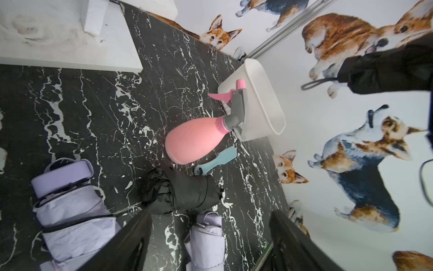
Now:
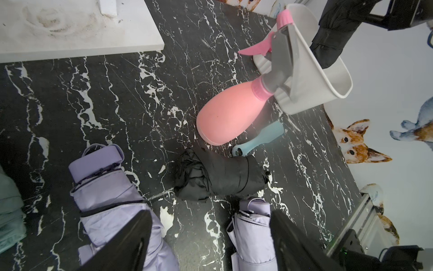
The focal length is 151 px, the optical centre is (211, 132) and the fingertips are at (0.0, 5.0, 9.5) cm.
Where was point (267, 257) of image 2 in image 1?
[217, 262]
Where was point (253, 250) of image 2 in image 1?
[205, 257]
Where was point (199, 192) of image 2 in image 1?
[164, 207]
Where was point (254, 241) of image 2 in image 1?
[207, 249]
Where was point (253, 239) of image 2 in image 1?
[206, 247]
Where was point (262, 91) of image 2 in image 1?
[223, 128]
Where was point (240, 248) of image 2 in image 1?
[195, 257]
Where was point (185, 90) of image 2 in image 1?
[158, 112]
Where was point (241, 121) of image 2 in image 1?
[205, 148]
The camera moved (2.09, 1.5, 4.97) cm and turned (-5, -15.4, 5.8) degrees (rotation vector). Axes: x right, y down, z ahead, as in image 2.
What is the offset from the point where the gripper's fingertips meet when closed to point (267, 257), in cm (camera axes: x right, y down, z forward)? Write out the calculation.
In image 1: (217, 262)
Lens distortion: small, but non-square pixels can throw off triangulation
Estimated depth ≈ 22.6 cm
Right of the camera ≈ 8.4 cm
Down from the camera ≈ 17.5 cm
Offset = (right, down, depth) - fingertips = (8.4, 17.5, 22.6) - (0.0, 5.0, 9.5) = (8.4, 12.5, 13.1) cm
Is that point where the fingertips would close? no
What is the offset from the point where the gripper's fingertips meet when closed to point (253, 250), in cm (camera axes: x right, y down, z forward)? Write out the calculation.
In image 1: (205, 257)
Lens distortion: small, but non-square pixels can throw off triangulation
Estimated depth ≈ 22.6 cm
Right of the camera ≈ 6.3 cm
Down from the camera ≈ 16.6 cm
Offset = (right, down, depth) - fingertips = (6.3, 16.6, 22.6) - (0.0, 5.0, 9.5) = (6.3, 11.6, 13.1) cm
Is that point where the fingertips would close? no
